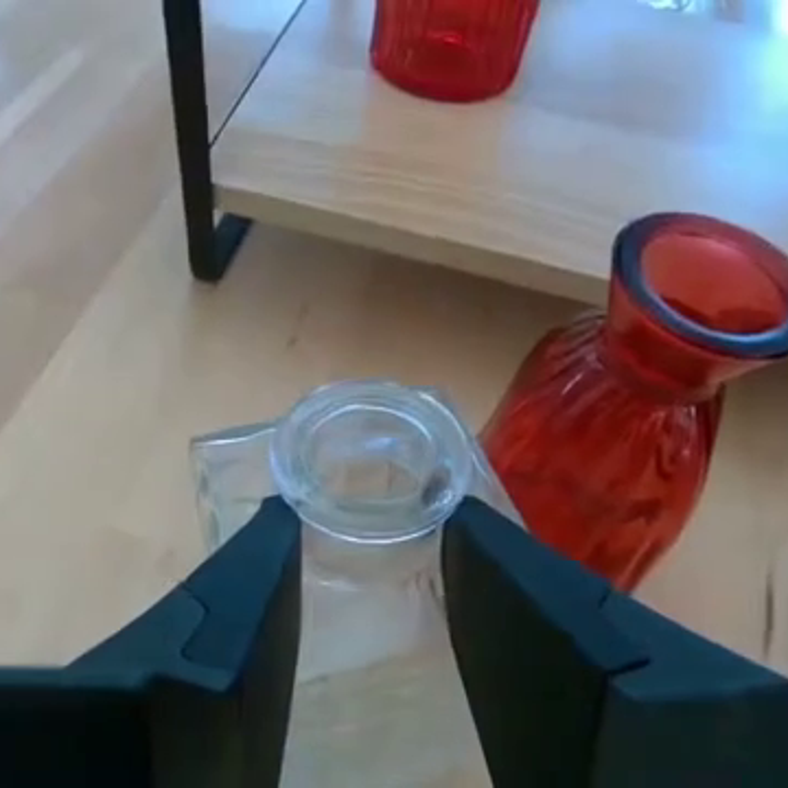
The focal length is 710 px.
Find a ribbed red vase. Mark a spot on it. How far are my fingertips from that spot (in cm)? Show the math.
Where the fingertips would meet: pixel (367, 525), depth ≈ 11.0 cm
Ribbed red vase: pixel (449, 42), depth ≈ 25.3 cm
Ahead = object depth − fingertip depth = 25.3 − 11.0 = 14.3 cm
Right of the fingertips ≈ 4.3 cm
Down from the fingertips ≈ -14.8 cm
Distance = √(ahead² + right² + down²) = √(14.3² + 4.3² + (-14.8)²) = 21.0 cm
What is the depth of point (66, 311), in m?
0.256
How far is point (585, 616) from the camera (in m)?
0.068
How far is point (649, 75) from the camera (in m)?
0.293
